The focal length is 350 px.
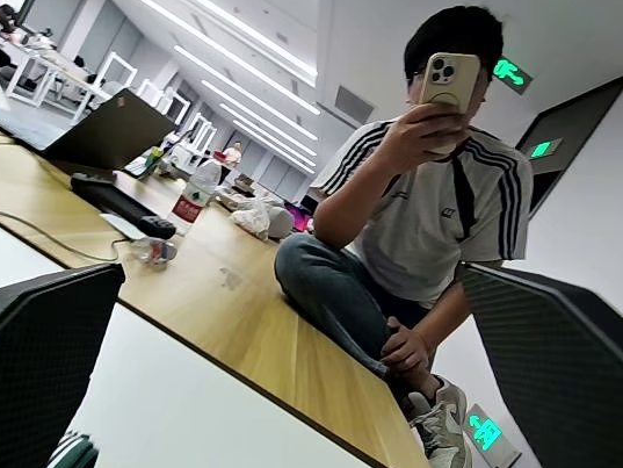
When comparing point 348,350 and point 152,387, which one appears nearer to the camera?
point 152,387

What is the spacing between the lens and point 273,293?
2.752 feet

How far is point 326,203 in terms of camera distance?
2.742 feet

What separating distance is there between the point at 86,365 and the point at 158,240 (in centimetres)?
52.5

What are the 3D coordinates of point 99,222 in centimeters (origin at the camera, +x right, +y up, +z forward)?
(-36.2, 2.0, 58.8)

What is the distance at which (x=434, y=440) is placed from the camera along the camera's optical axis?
66.7 cm

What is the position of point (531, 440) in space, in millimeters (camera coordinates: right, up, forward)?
(44, -41, 71)

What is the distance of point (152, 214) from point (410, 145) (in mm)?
512

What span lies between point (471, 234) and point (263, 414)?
75.0 centimetres

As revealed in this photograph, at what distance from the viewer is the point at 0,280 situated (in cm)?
30.8

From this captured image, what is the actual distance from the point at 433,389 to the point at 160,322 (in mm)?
600

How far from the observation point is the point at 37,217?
468 mm

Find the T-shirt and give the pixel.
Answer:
(67,467)

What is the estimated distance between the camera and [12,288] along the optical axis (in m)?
0.063

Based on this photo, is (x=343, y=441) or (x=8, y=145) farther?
(x=8, y=145)

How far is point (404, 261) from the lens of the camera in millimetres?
964

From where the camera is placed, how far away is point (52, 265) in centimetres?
38.1

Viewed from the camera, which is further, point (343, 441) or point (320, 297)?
point (320, 297)
